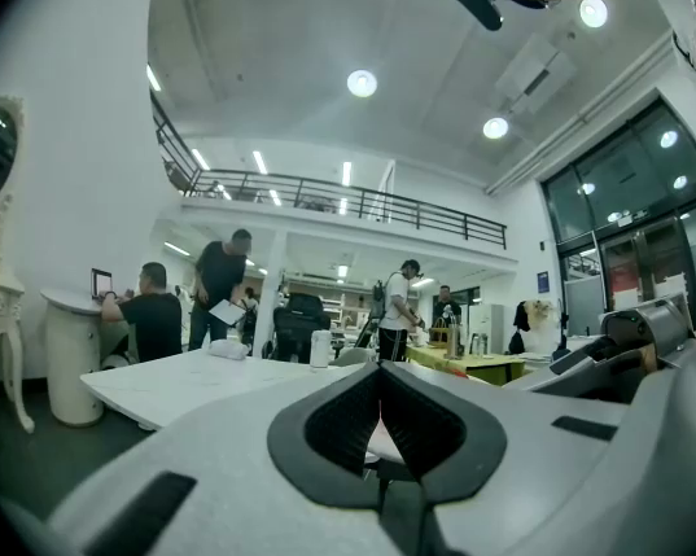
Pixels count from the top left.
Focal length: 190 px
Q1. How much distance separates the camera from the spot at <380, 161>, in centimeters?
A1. 526.6 centimeters

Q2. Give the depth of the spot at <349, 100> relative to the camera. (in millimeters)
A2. 3709 millimeters

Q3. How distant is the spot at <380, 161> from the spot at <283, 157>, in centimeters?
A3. 314.5 centimeters

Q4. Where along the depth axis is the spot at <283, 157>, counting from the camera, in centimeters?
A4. 565.6 centimeters

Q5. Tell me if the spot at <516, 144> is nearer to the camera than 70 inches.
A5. nope

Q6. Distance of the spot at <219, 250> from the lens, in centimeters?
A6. 191.0 centimeters

